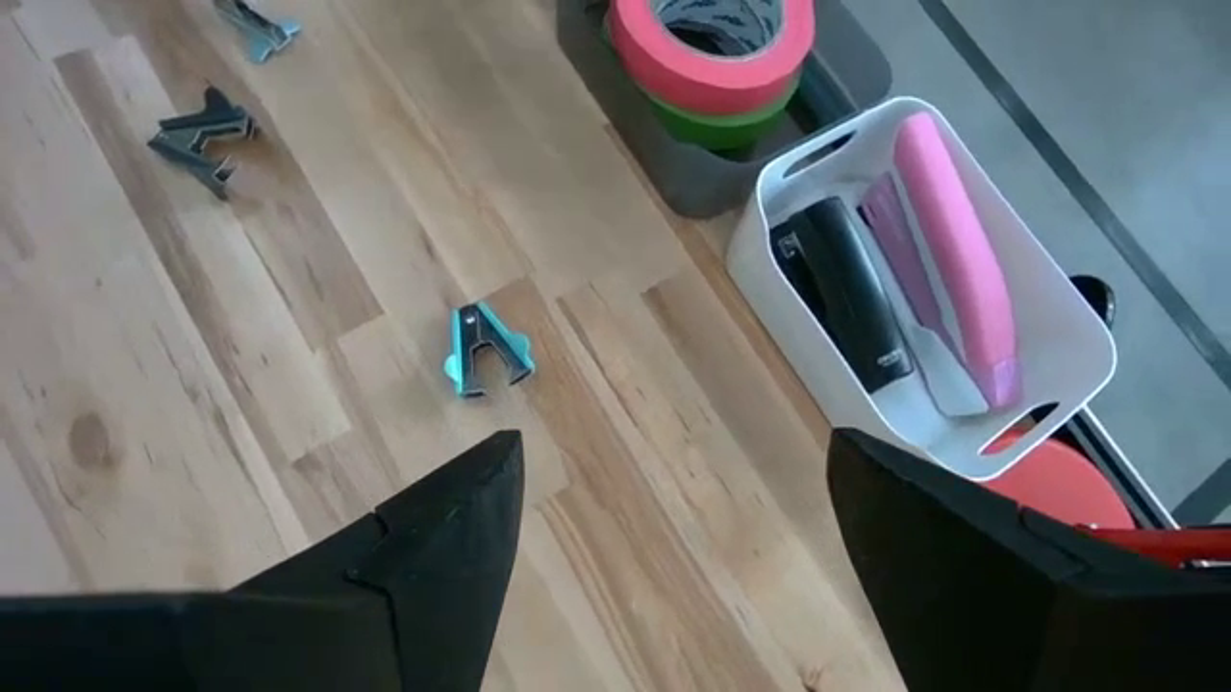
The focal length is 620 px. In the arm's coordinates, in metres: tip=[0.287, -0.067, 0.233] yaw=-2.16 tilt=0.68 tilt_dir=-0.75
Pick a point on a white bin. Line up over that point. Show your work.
White bin: pixel (1049, 343)
Going straight down, the gripper lands at: (588, 518)
Offset right in the picture ≈ 0.265 m
Offset up in the picture ≈ 0.099 m
Picture right, in the arm's axes = (cos(yaw), sin(yaw)) = (cos(-2.16), sin(-2.16)) = (-0.556, -0.831)
Picture up, in the arm's axes = (-sin(yaw), cos(yaw)) = (0.831, -0.556)
Move = offset right * picture right + offset up * picture up = 0.265 * (-0.556, -0.831) + 0.099 * (0.831, -0.556) = (-0.065, -0.275) m
New position = tip + move = (0.287, -0.067) + (-0.065, -0.275) = (0.222, -0.342) m
Distance to move = sqrt((-0.065)^2 + (-0.275)^2) = 0.283 m
Already lined up (within 0.02 m)? 0.283 >= 0.02, so no
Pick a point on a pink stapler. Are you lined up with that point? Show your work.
Pink stapler: pixel (953, 239)
Going straight down, the gripper lands at: (588, 518)
Offset right in the picture ≈ 0.197 m
Offset up in the picture ≈ 0.150 m
Picture right, in the arm's axes = (cos(yaw), sin(yaw)) = (cos(-2.16), sin(-2.16)) = (-0.556, -0.831)
Picture up, in the arm's axes = (-sin(yaw), cos(yaw)) = (0.831, -0.556)
Move = offset right * picture right + offset up * picture up = 0.197 * (-0.556, -0.831) + 0.150 * (0.831, -0.556) = (0.015, -0.247) m
New position = tip + move = (0.287, -0.067) + (0.015, -0.247) = (0.302, -0.314) m
Distance to move = sqrt(0.015^2 + (-0.247)^2) = 0.247 m
Lined up (within 0.02 m)? 0.247 >= 0.02, so no
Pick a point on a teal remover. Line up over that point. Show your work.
Teal remover: pixel (483, 350)
Going straight down, the gripper lands at: (588, 518)
Offset right in the picture ≈ -0.063 m
Offset up in the picture ≈ 0.092 m
Picture right, in the arm's axes = (cos(yaw), sin(yaw)) = (cos(-2.16), sin(-2.16)) = (-0.556, -0.831)
Picture up, in the arm's axes = (-sin(yaw), cos(yaw)) = (0.831, -0.556)
Move = offset right * picture right + offset up * picture up = -0.063 * (-0.556, -0.831) + 0.092 * (0.831, -0.556) = (0.111, 0.001) m
New position = tip + move = (0.287, -0.067) + (0.111, 0.001) = (0.398, -0.066) m
Distance to move = sqrt(0.111^2 + 0.001^2) = 0.111 m
Already lined up (within 0.02 m)? 0.111 >= 0.02, so no
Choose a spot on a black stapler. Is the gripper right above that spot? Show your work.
Black stapler: pixel (845, 289)
Going straight down, the gripper lands at: (588, 518)
Offset right in the picture ≈ 0.145 m
Offset up in the picture ≈ 0.129 m
Picture right, in the arm's axes = (cos(yaw), sin(yaw)) = (cos(-2.16), sin(-2.16)) = (-0.556, -0.831)
Picture up, in the arm's axes = (-sin(yaw), cos(yaw)) = (0.831, -0.556)
Move = offset right * picture right + offset up * picture up = 0.145 * (-0.556, -0.831) + 0.129 * (0.831, -0.556) = (0.027, -0.192) m
New position = tip + move = (0.287, -0.067) + (0.027, -0.192) = (0.314, -0.259) m
Distance to move = sqrt(0.027^2 + (-0.192)^2) = 0.194 m
Lined up (within 0.02 m)? 0.194 >= 0.02, so no
